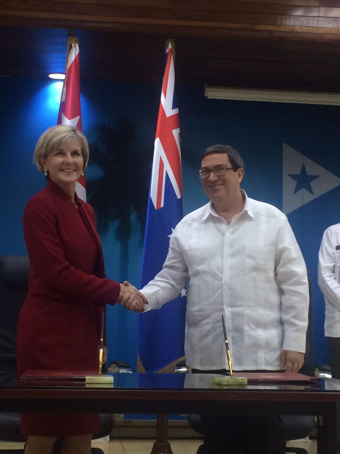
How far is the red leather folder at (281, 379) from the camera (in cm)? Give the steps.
Opposite edges: (235, 376), (317, 377)
Real size ≈ 24.1 cm
Apparent size = √((317 − 235)² + (377 − 376)²) = 82 px
Focal length ≈ 570 px
Depth = focal length × real size ÷ apparent size = 570 × 24.1 ÷ 82 = 167.5 cm
